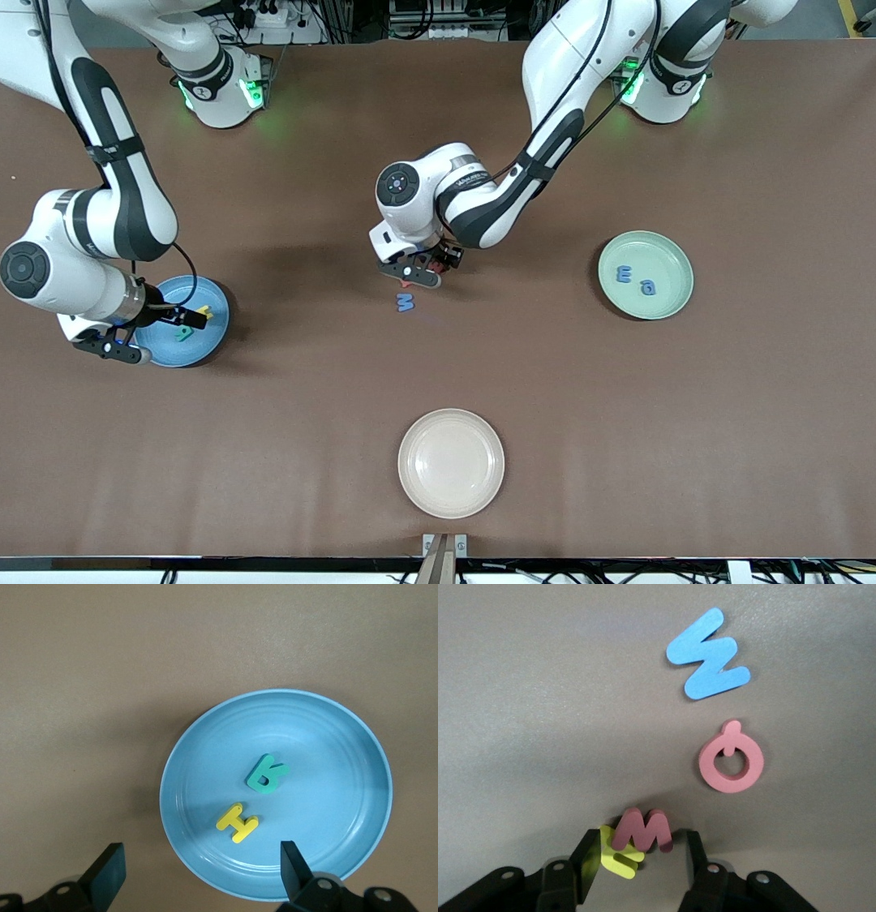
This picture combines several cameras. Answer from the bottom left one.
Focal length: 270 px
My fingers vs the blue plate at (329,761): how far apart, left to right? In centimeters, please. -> right by 10.8
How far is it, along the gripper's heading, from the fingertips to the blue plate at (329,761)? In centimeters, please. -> 7.4
